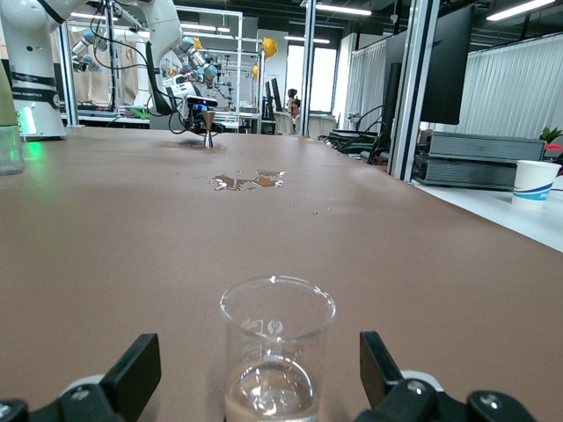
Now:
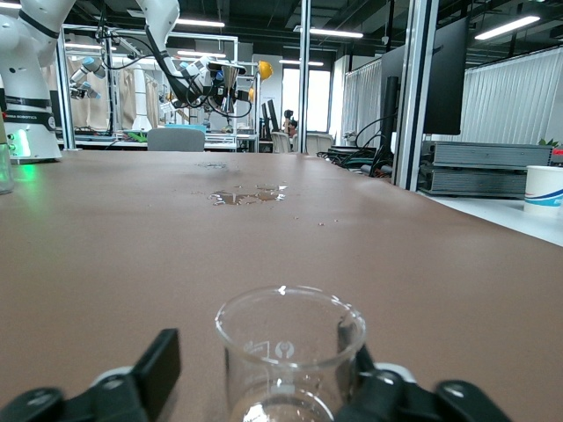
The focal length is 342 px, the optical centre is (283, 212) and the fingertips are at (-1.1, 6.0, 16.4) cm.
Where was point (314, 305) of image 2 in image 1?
[300, 293]
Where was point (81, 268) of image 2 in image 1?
[93, 249]
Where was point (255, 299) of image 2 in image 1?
[251, 286]
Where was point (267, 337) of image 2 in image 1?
[261, 316]
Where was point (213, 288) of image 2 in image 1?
[213, 271]
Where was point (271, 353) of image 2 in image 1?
[264, 329]
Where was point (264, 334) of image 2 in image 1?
[259, 314]
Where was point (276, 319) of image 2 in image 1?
[269, 303]
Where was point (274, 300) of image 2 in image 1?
[267, 287]
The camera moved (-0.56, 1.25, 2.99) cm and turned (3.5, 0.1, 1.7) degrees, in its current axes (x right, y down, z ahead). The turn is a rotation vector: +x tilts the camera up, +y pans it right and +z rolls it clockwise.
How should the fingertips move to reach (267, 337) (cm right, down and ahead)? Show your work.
Match in image 1: (261, 316)
Lens distortion: small
With the camera's turn undone = (261, 316) rotated by (-3.5, -0.1, -1.7) degrees = (263, 340)
Disparity in x = 263 - 267 = -4 px, too small to triangulate
Estimated depth: about 16.8 cm
Right of the camera = (x - centre x) * depth / focal length = (267 - 283) * 16.8 / 342 = -0.8 cm
Down from the camera = (y - centre y) * depth / focal length = (337 - 212) * 16.8 / 342 = 6.1 cm
From the fingertips = (right, down, depth) - fingertips = (-0.8, 6.1, 16.8) - (-1.1, 6.0, 16.4) = (0.3, 0.1, 0.4) cm
Would closing now pinch that exact spot? yes
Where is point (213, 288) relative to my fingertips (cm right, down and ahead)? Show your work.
Match in image 1: (213, 271)
Lens distortion: small
With the camera's turn undone = (213, 271) rotated by (-3.5, -0.1, -1.7) degrees = (214, 295)
Disparity in y = 295 - 288 = 7 px, too small to triangulate
Estimated depth: about 26.7 cm
Right of the camera = (x - centre x) * depth / focal length = (213 - 283) * 26.7 / 342 = -5.5 cm
Down from the camera = (y - centre y) * depth / focal length = (288 - 212) * 26.7 / 342 = 5.9 cm
From the fingertips = (right, down, depth) - fingertips = (-5.5, 5.9, 26.7) - (-1.1, 6.0, 16.4) = (-4.4, -0.1, 10.3) cm
Would closing now pinch that exact spot? no
